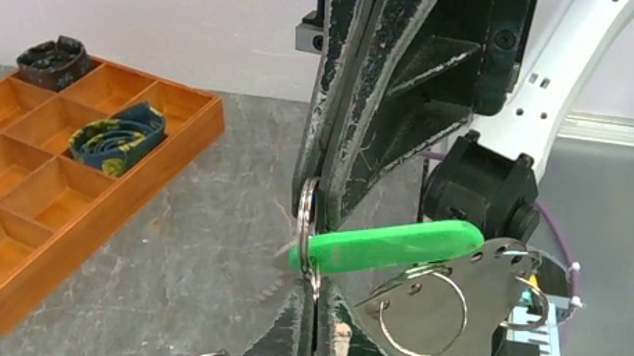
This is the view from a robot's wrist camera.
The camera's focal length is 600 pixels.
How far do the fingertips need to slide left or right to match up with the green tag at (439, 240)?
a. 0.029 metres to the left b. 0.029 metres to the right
b
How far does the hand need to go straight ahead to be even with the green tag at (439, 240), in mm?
6 millimetres
